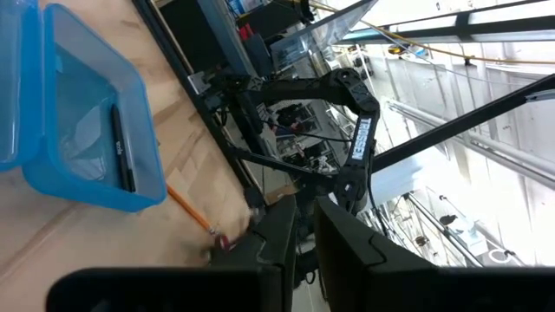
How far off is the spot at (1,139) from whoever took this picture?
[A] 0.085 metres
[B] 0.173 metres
[B] 0.173 metres
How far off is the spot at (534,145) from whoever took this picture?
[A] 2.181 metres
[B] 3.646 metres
[A] 2.181 metres
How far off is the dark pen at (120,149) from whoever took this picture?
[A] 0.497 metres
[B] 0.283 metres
[B] 0.283 metres
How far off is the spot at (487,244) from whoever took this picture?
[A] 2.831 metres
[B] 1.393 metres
[A] 2.831 metres
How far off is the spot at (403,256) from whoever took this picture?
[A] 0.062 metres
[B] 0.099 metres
[A] 0.062 metres
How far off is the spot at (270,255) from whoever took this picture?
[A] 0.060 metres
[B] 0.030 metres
[A] 0.060 metres
